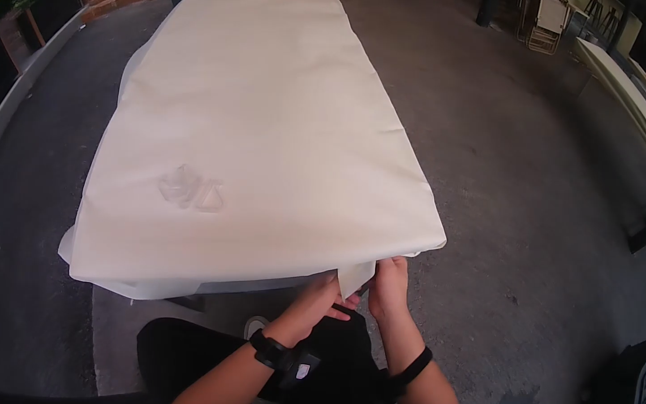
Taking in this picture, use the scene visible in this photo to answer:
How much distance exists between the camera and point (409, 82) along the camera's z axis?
1275 mm

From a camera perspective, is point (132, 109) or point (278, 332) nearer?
point (278, 332)

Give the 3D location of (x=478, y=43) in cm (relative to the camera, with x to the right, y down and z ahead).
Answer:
(131.0, -128.1, 172.9)

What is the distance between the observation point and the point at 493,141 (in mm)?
1186

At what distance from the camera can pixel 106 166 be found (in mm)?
397

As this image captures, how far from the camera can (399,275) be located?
15.13 inches

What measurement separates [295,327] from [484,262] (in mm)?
866

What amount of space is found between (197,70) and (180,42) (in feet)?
0.686

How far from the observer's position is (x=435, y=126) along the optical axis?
45.61 inches

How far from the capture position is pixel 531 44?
182.9 cm

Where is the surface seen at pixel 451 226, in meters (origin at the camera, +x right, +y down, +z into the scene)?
(0.483, 0.099, 0.959)

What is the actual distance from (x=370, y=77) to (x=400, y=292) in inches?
16.13

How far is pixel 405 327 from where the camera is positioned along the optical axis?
1.154ft

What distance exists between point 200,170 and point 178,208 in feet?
0.221

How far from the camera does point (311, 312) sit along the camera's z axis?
0.342 m

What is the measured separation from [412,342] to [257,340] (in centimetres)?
21.8

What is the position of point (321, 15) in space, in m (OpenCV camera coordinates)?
(-0.001, -0.529, 0.655)

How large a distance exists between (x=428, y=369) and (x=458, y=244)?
69.7 centimetres

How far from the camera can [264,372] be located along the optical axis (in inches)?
11.94
